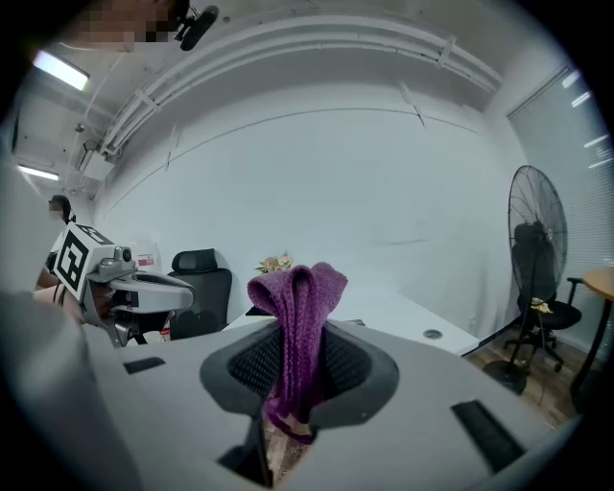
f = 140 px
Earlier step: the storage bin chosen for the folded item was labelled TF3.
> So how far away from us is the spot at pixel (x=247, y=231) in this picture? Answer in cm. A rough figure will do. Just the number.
94
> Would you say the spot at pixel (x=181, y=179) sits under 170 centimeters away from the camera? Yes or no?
yes
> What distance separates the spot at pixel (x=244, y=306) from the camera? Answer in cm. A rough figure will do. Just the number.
93
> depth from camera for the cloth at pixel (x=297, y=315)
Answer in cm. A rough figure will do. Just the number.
9
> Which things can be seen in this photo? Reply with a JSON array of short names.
["purple cloth", "gripper jaws", "second gripper with a black and white marker", "white table", "office chairs", "flowers", "floor fan", "round wooden table", "window blinds", "ceiling lights", "ceiling pipes"]
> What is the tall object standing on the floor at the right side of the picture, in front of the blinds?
A black floor fan
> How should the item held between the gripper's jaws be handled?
Keep a steady grip on the soft fabric and lift it clear of the table so it doesn't snag or drag.
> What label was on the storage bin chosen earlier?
TF3
